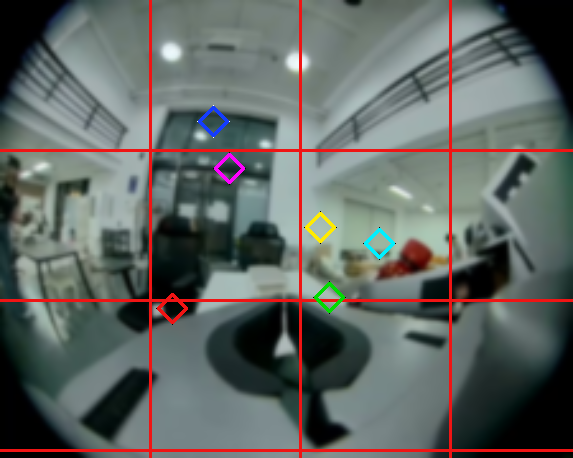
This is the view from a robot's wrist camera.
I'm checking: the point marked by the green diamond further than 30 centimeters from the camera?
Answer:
Yes.
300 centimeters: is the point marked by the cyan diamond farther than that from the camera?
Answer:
Yes.
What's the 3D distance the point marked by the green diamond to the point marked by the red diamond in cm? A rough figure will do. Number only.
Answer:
107
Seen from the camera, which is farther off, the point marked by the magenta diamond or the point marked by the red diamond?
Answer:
point marked by the magenta diamond
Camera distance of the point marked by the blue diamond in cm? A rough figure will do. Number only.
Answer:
308
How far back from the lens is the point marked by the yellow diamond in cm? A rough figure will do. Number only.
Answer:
391
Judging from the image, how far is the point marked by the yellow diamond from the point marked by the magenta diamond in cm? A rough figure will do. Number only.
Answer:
303
